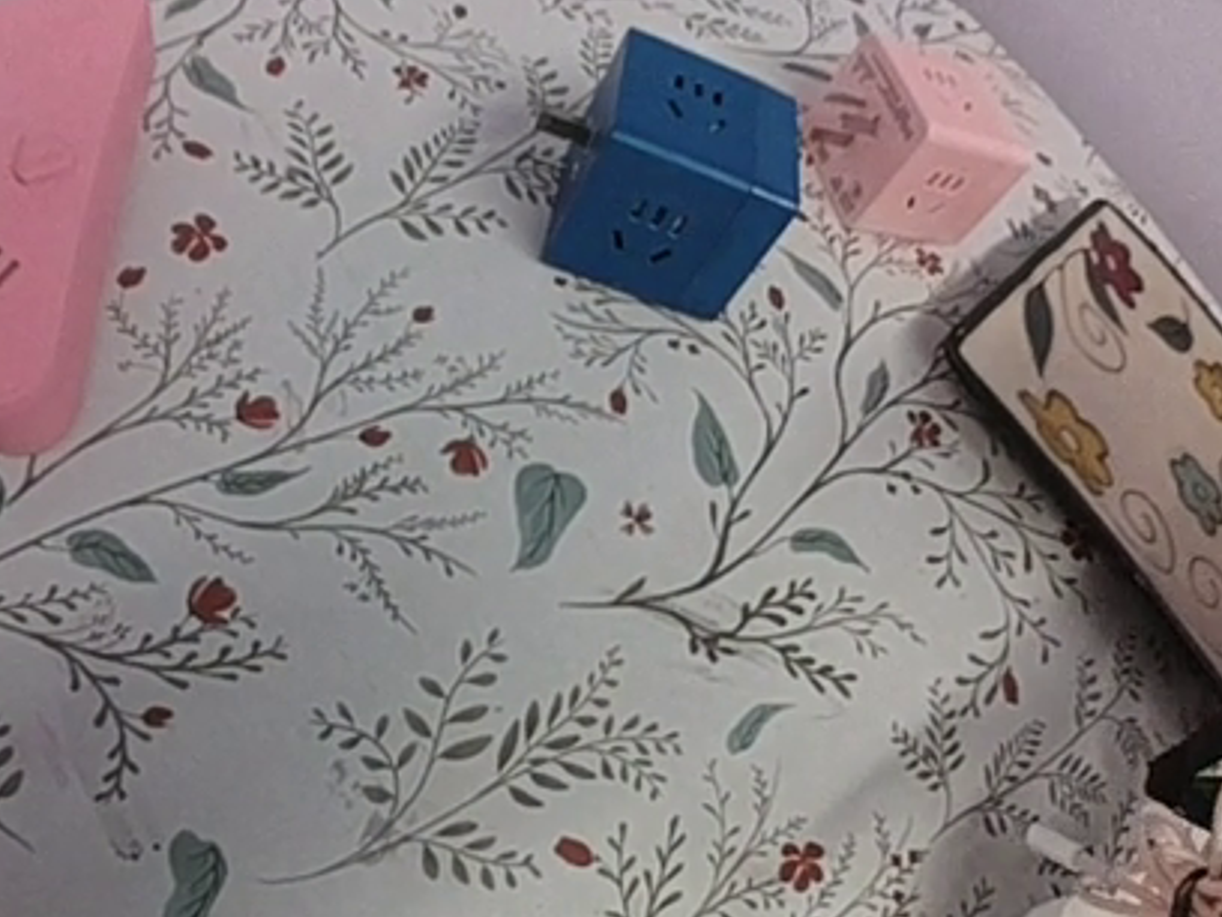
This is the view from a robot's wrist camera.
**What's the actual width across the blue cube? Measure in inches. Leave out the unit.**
2.4

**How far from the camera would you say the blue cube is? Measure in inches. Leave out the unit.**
10.7

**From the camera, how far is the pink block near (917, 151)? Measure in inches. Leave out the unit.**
13.0

